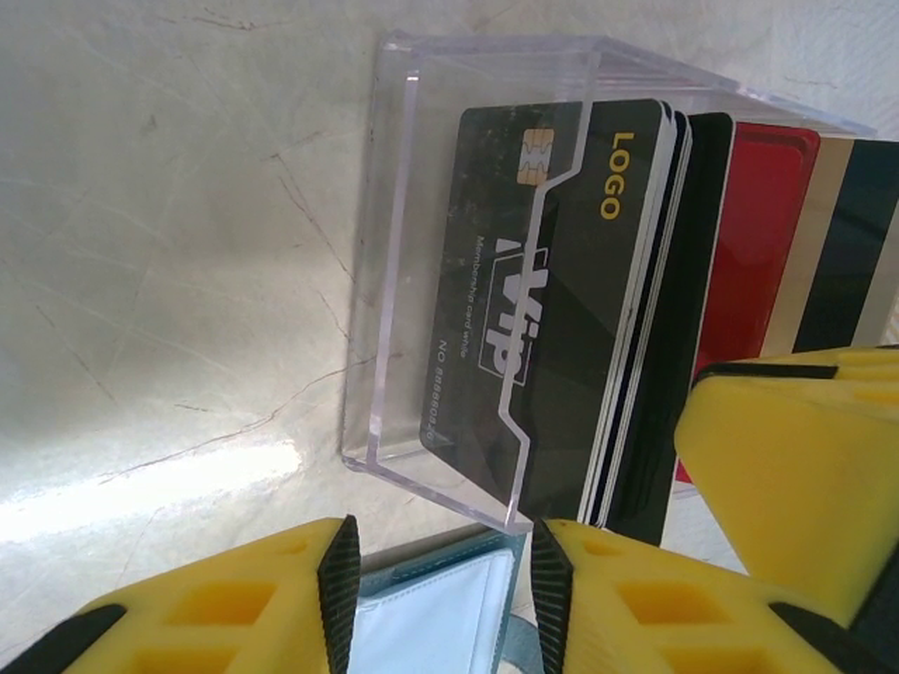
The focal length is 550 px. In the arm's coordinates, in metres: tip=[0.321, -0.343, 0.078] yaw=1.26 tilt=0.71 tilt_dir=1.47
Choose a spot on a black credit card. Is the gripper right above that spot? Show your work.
Black credit card: at (510, 148)
Going straight down, the gripper lands at: (293, 427)
Offset right in the image ≈ 0.050 m
Offset up in the image ≈ 0.064 m
Image right, in the arm's axes = (cos(yaw), sin(yaw)) = (cos(1.26), sin(1.26)) = (0.306, 0.952)
Image up, in the arm's axes = (-sin(yaw), cos(yaw)) = (-0.952, 0.306)
Move = offset right · image right + offset up · image up = 0.050 · (0.306, 0.952) + 0.064 · (-0.952, 0.306) = (-0.046, 0.067) m
New position = tip + move = (0.321, -0.343) + (-0.046, 0.067) = (0.275, -0.276) m
Distance to move = √((-0.046)² + 0.067²) = 0.081 m
Lined up (within 0.02 m)? 0.081 ≥ 0.02, so no
